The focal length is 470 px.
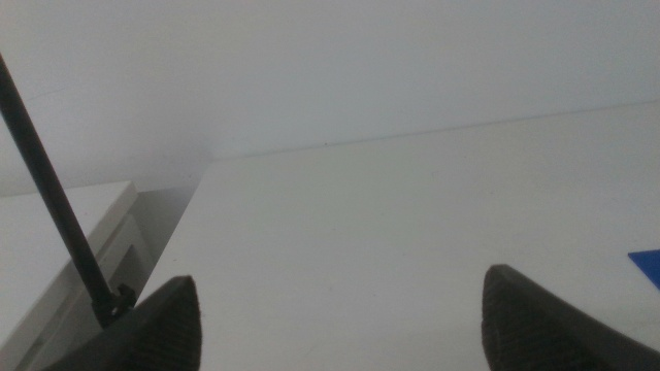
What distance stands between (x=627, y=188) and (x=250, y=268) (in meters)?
0.364

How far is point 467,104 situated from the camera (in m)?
0.628

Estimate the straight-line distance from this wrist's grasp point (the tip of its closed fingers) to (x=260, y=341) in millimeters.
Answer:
252

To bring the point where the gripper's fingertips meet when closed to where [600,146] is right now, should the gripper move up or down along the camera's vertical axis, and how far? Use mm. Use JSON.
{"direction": "up", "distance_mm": 75}

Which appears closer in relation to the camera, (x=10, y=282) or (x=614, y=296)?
(x=614, y=296)

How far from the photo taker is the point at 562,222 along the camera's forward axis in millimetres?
414

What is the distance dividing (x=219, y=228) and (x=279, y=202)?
0.074m

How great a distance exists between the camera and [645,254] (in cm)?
36.0

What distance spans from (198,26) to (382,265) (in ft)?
1.258

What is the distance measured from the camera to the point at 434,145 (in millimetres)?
608

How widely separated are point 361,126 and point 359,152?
1.48 inches

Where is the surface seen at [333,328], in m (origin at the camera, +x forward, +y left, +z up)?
(0.347, 0.001, -0.104)

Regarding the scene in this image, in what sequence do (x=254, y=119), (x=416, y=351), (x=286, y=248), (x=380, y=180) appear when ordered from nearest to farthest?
1. (x=416, y=351)
2. (x=286, y=248)
3. (x=380, y=180)
4. (x=254, y=119)

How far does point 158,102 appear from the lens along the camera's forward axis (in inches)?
24.75

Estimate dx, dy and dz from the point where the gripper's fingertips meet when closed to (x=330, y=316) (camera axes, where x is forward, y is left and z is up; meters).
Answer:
(0.239, 0.007, -0.070)

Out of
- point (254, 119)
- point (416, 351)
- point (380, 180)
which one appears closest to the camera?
point (416, 351)

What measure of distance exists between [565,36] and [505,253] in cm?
34.5

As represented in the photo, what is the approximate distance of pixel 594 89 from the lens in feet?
2.025

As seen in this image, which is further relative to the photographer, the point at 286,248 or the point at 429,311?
the point at 286,248

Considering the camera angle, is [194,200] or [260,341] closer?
[260,341]

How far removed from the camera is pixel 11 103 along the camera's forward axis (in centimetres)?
38.7

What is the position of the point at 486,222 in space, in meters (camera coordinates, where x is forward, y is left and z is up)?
(0.435, -0.140, -0.032)

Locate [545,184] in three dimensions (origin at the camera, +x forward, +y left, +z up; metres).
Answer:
(0.475, -0.213, 0.003)

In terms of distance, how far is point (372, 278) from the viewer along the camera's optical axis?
38.9cm

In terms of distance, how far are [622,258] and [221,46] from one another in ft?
1.610

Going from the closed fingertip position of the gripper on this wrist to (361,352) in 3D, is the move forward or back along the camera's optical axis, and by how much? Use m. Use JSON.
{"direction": "forward", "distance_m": 0.202}

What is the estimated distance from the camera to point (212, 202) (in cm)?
56.8
